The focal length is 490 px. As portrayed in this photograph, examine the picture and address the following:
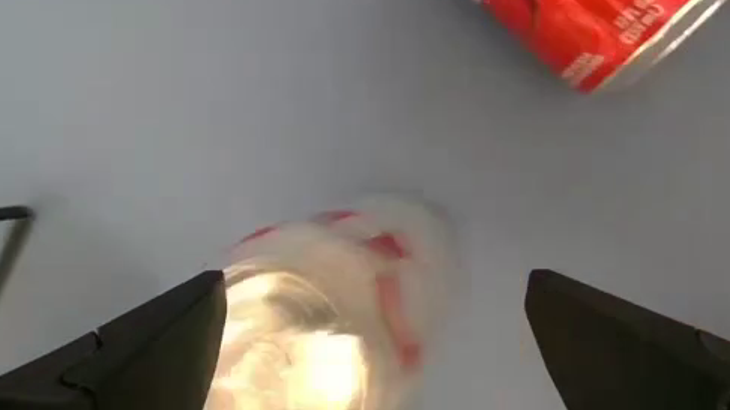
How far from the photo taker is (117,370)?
0.06 metres

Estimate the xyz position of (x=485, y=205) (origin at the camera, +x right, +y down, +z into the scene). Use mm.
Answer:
(53, 0, 219)

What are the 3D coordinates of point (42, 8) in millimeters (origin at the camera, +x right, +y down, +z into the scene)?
(-193, -118, 277)

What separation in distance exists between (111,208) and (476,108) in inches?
8.20

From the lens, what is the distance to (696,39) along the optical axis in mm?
195

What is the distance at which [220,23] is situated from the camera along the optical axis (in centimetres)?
24.7

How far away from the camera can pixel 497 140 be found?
0.709 ft

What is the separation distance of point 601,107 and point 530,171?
37 mm

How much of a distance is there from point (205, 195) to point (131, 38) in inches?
3.90

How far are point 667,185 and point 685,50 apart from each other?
5.3 centimetres

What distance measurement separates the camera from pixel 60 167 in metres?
0.28

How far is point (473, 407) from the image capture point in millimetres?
225

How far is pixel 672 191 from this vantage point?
0.20 m

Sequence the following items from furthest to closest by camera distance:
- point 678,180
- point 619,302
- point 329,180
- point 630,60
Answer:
point 329,180 > point 678,180 > point 630,60 > point 619,302

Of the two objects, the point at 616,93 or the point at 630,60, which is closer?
the point at 630,60

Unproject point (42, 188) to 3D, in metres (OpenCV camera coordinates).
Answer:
(-0.199, -0.010, 0.286)

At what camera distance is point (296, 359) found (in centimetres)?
12.5

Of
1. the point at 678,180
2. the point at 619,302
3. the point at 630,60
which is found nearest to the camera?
the point at 619,302

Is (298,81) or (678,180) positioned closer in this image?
(678,180)

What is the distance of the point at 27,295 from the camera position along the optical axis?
0.966 feet

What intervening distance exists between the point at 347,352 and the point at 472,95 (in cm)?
13.7

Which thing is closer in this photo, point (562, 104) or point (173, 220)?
point (562, 104)

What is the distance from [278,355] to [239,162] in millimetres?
144
